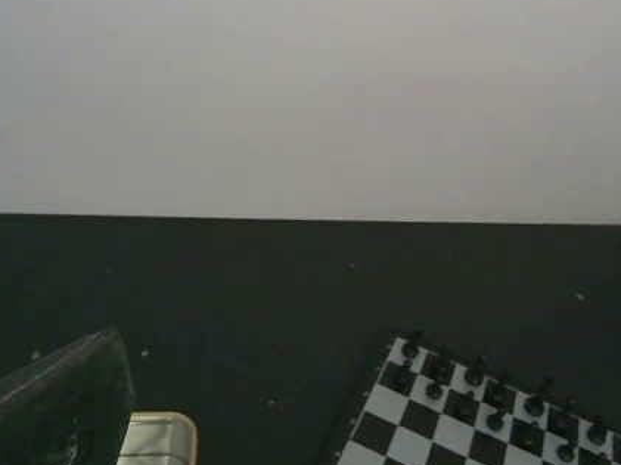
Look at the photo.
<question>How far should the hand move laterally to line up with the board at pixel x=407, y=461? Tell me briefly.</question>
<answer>Maybe 0.9 centimetres right.</answer>
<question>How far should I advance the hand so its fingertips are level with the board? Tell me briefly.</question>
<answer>The board is 24.8 centimetres ahead.</answer>
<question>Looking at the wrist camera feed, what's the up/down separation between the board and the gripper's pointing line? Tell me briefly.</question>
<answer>Just 34.3 centimetres down.</answer>
